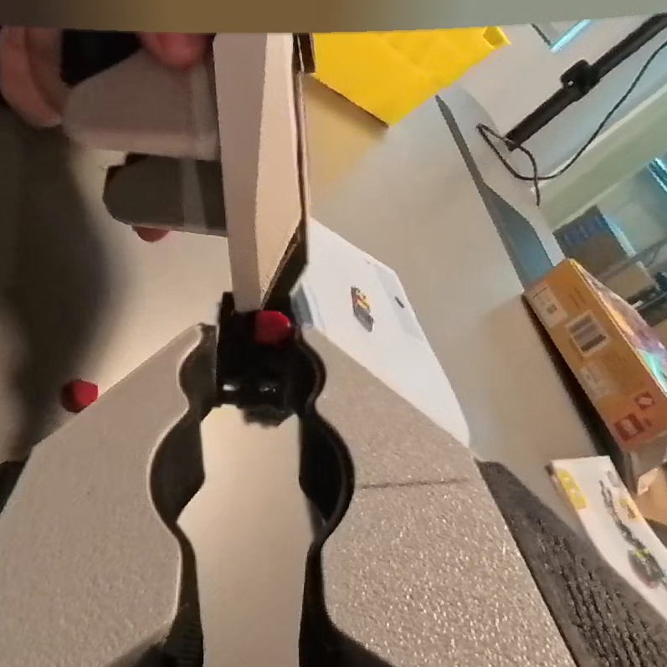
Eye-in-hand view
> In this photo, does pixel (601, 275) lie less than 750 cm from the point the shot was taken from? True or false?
True
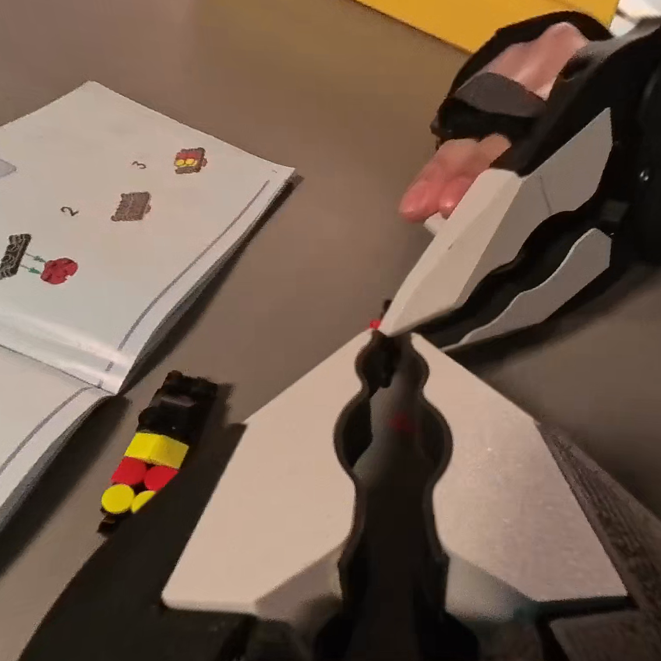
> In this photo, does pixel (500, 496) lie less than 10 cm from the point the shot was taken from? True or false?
True
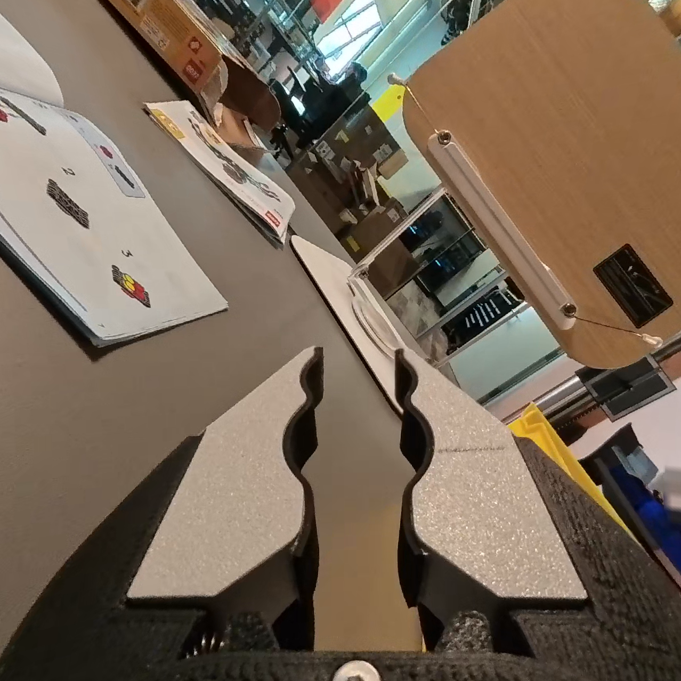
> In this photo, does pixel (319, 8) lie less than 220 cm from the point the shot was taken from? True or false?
False
